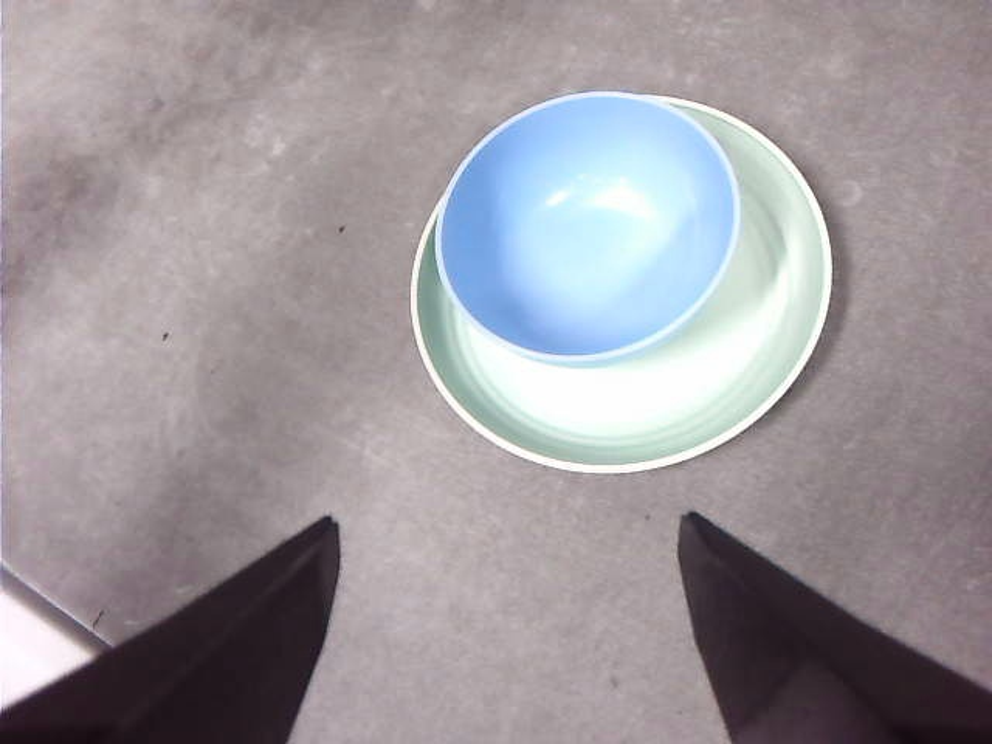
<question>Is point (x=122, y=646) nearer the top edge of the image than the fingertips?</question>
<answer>No.</answer>
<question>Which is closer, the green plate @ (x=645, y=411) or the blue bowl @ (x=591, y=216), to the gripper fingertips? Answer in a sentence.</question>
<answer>Relative to the fingertips, the closer of the green plate @ (x=645, y=411) and the blue bowl @ (x=591, y=216) is the green plate.</answer>
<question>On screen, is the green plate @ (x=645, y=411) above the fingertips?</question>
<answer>Yes.</answer>
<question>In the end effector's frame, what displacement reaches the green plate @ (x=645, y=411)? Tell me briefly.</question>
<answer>Go 2.6 inches right, 2.6 inches down and 7.8 inches forward.</answer>
